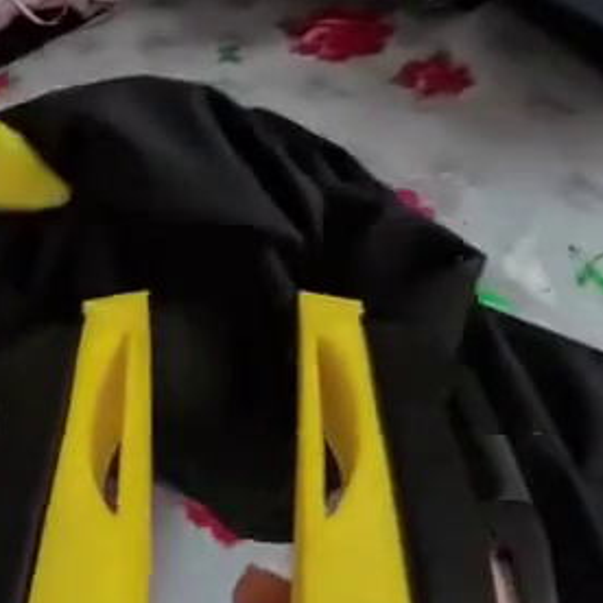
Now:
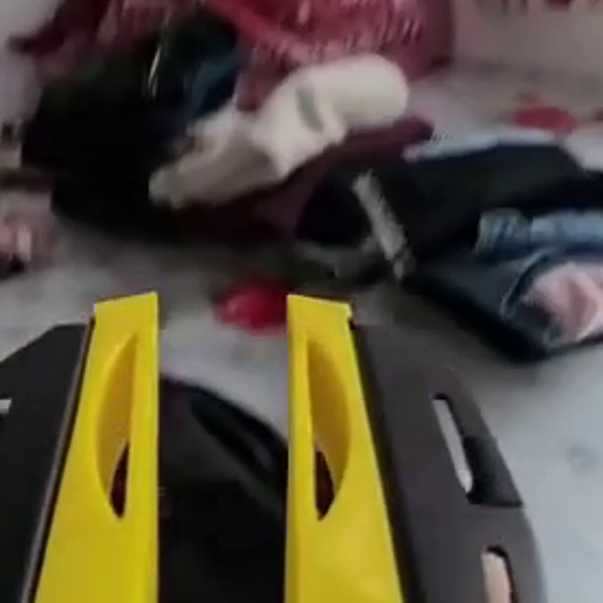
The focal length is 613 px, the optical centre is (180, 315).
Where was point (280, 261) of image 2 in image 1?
out of view
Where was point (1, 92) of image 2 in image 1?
out of view
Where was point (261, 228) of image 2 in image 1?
out of view
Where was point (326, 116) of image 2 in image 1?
out of view
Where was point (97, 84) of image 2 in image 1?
out of view
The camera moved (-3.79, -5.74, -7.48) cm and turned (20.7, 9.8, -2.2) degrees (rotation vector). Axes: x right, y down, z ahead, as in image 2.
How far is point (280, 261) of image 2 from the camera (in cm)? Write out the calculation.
Same point in image 1: out of view, so can't triangulate
Depth ~ 92.9 cm
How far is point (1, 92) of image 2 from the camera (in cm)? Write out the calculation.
Same point in image 1: out of view, so can't triangulate
Depth ~ 177.2 cm
